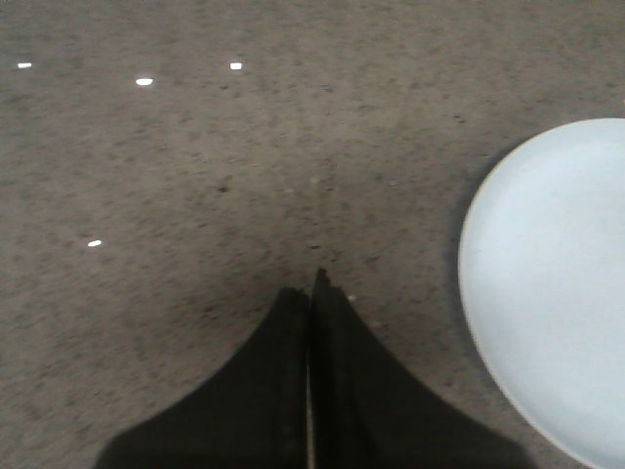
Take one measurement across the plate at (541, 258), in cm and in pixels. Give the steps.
Physical span ≈ 15.1 cm
Edge pixels: (541, 134), (541, 433)
Apparent span = 433 − 134 = 299 px
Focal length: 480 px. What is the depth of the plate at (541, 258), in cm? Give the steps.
Depth = focal length × physical span / apparent span = 480 × 15.1 / 299 = 24.2 cm
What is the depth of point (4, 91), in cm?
29.3
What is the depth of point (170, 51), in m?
0.300
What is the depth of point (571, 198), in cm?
27.0
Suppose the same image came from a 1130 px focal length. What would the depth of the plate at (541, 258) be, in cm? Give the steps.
Depth = focal length × physical span / apparent span = 1130 × 15.1 / 299 = 57.1 cm
